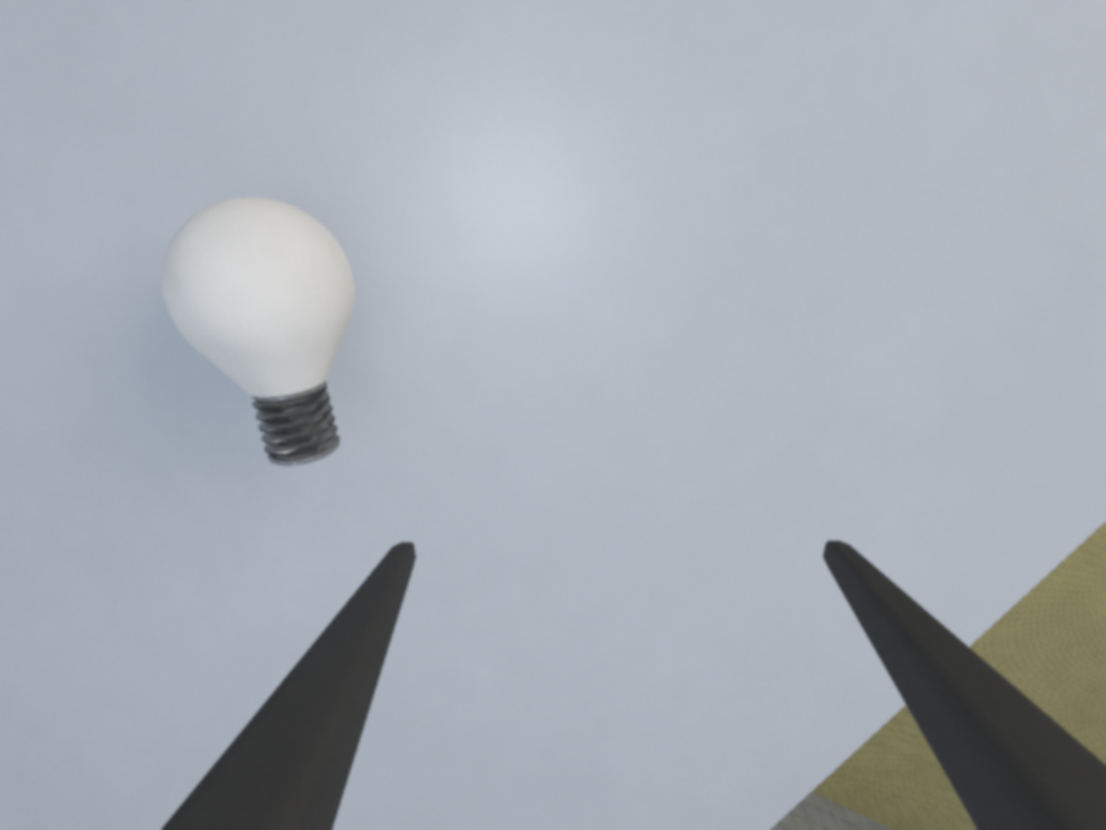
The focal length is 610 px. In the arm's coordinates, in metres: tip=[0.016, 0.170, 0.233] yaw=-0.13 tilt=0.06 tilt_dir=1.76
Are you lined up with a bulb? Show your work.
Bulb: at (266, 314)
Where the gripper would land: (593, 343)
Offset right in the image ≈ -0.097 m
Offset up in the image ≈ 0.024 m
Image right, in the arm's axes = (cos(yaw), sin(yaw)) = (cos(-0.13), sin(-0.13)) = (0.992, -0.130)
Image up, in the arm's axes = (-sin(yaw), cos(yaw)) = (0.130, 0.992)
Move = offset right * image right + offset up * image up = -0.097 * (0.992, -0.130) + 0.024 * (0.130, 0.992) = (-0.093, 0.036) m
Goal = tip + move = (0.016, 0.170) + (-0.093, 0.036) = (-0.077, 0.206) m
Distance to move = sqrt((-0.093)^2 + 0.036^2) = 0.100 m
Lined up (within 0.02 m)? 0.100 >= 0.02, so no
